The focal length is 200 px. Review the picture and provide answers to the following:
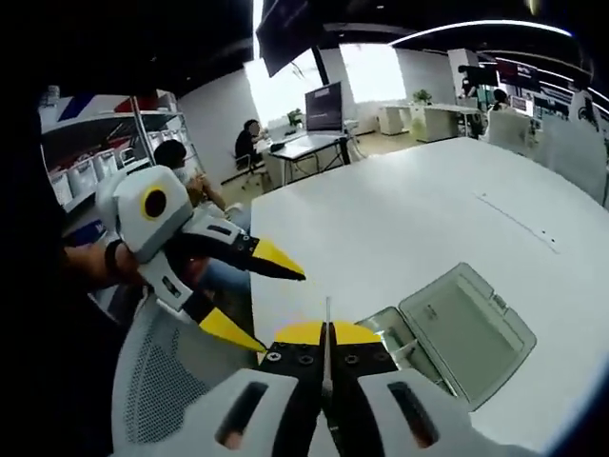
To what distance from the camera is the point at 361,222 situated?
0.44 metres

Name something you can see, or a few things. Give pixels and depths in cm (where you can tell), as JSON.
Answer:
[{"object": "clear compartment box", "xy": [411, 348]}, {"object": "white table", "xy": [400, 219], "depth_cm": 41.6}, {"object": "thin clear divider", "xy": [327, 319]}]

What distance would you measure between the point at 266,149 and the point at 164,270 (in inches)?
85.30

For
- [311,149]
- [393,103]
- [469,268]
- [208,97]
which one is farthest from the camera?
[393,103]

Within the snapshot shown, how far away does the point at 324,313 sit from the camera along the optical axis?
11.06 inches

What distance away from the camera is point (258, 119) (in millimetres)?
3547

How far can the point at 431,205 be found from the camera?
42.8 centimetres

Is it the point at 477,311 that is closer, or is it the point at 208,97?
the point at 477,311

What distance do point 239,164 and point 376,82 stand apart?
146.07 inches

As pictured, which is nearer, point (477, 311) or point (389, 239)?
point (477, 311)

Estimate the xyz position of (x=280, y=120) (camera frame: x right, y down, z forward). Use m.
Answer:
(-0.566, -1.562, 2.447)

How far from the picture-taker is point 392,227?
0.40 meters

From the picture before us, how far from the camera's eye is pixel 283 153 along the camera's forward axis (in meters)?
0.80

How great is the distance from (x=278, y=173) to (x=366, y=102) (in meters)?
3.11

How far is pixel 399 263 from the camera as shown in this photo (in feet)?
1.05

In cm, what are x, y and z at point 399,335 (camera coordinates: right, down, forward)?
(9.8, 12.9, 21.5)

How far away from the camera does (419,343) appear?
17.1 cm

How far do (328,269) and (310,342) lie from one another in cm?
27.4
